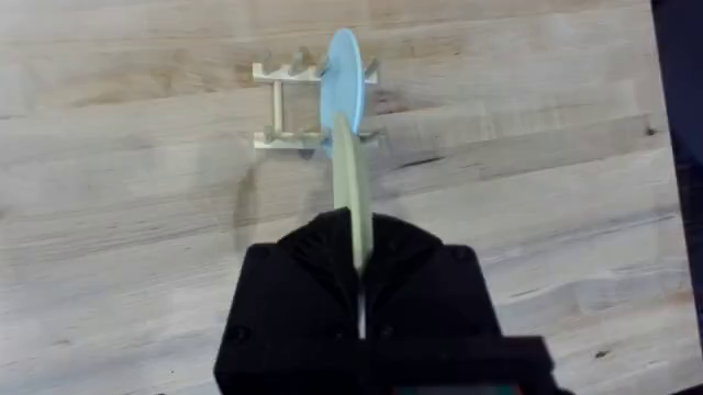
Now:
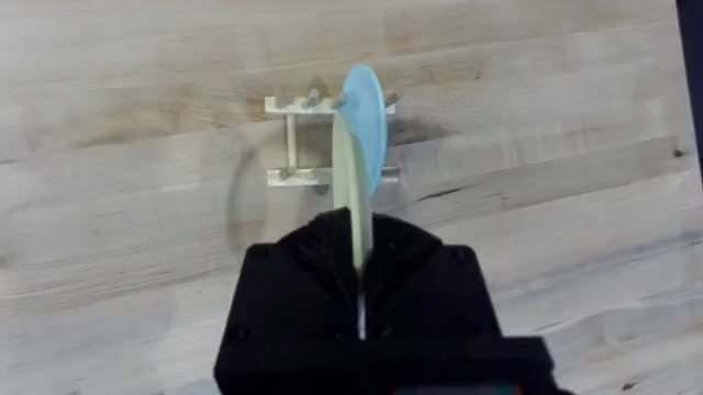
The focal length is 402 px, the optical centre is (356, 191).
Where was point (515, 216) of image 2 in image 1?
[493, 186]
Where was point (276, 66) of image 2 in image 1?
[264, 36]
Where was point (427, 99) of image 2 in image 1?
[409, 71]
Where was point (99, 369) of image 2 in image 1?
[89, 318]
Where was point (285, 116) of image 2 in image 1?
[271, 83]
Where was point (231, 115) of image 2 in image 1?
[220, 81]
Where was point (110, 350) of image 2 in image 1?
[100, 301]
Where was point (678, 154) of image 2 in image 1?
[650, 132]
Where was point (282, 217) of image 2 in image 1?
[268, 179]
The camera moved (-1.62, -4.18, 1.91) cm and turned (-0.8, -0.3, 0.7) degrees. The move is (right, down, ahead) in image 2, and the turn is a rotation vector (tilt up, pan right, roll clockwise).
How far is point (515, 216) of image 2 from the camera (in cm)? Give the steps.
Same point in image 1: (493, 186)
Lens distortion: small
Without the rotation = (493, 186) rotated by (0.8, 0.3, -0.7) degrees = (495, 179)
Shift in y = 179 - 216 = -37 px
Pixels from centre = 179 - 191 = -12 px
Depth = (focal length · move down - pixels from centre · move ahead) / shift = (402 · (-4.18) - (-12) · 1.91) / (-37) = (-1680.36 - (-22.92)) / (-37) = -1657.44 / (-37) = 44.8 cm
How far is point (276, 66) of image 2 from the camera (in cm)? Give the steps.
Same point in image 1: (264, 36)
Lens distortion: small
Without the rotation = (264, 36) rotated by (0.8, 0.3, -0.7) degrees = (264, 31)
Shift in y = 31 - 66 = -35 px
Pixels from centre = 31 - 191 = -160 px
Depth = (focal length · move down - pixels from centre · move ahead) / shift = (402 · (-4.18) - (-160) · 1.91) / (-35) = (-1680.36 - (-305.6)) / (-35) = -1374.76 / (-35) = 39.3 cm
